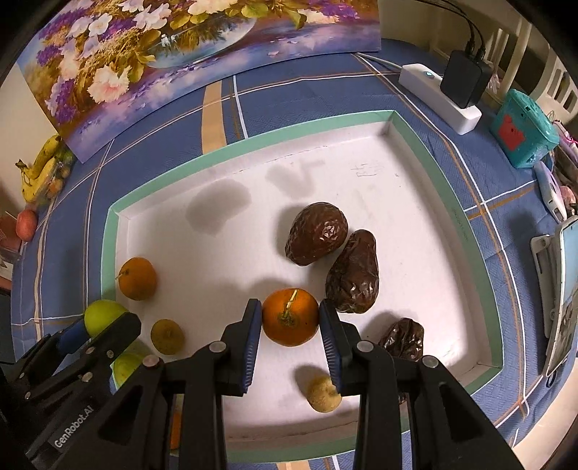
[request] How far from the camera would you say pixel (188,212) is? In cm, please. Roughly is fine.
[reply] The distance between the lens and pixel (188,212) is 18 centimetres.
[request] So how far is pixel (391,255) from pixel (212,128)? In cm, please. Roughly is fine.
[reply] The segment joining pixel (391,255) and pixel (212,128) has a length of 21 centimetres.
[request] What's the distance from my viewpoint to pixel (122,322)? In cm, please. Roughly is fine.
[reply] Seen from the camera, pixel (122,322) lies at a depth of 11 centimetres.
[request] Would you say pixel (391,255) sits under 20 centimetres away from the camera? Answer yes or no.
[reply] Yes
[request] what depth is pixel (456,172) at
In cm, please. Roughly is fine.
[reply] Measured from the camera, pixel (456,172) is 16 centimetres away.
